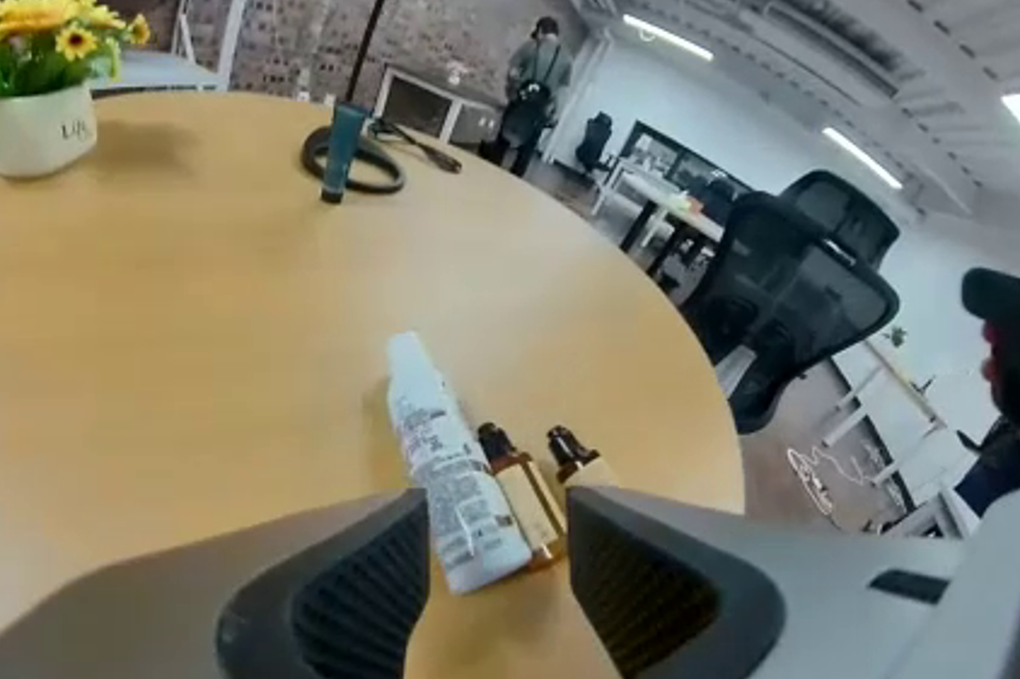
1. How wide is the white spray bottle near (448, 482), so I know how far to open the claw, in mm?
Around 36 millimeters across.
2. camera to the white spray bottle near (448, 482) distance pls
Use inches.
Close to 6.1 inches.
